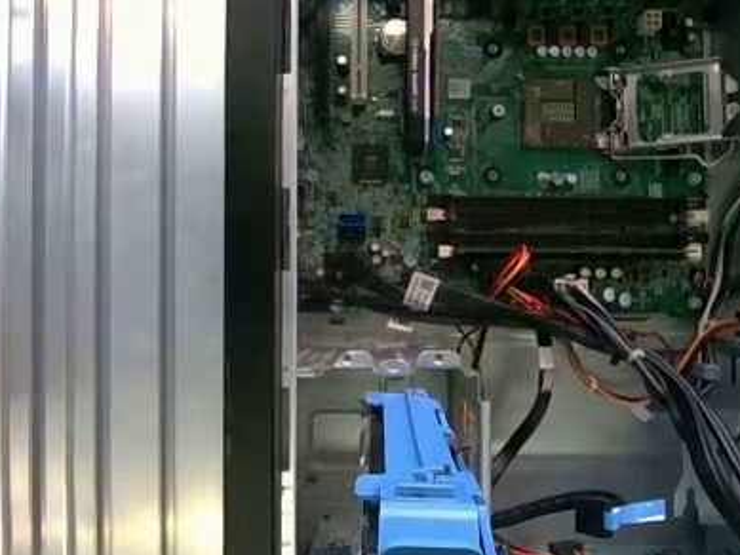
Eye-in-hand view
Comparing how far the spot at column 569, row 314 and the spot at column 4, row 459 are from the camera, the farther is the spot at column 4, row 459.
In camera coordinates, the spot at column 476, row 367 has a depth of 0.389 metres.
The segment joining the spot at column 569, row 314 and the spot at column 691, row 491 has a length of 0.113 metres.
Between the spot at column 691, row 491 and the spot at column 2, row 86, the one that comes first in depth is the spot at column 691, row 491.
Judging by eye, the spot at column 727, row 107 is 0.414 metres from the camera.
Relative to the camera, the spot at column 375, row 363 sits at a depth of 0.298 metres.
The Euclidean distance from the spot at column 2, row 86 to the spot at column 476, row 367 measures 0.331 metres.
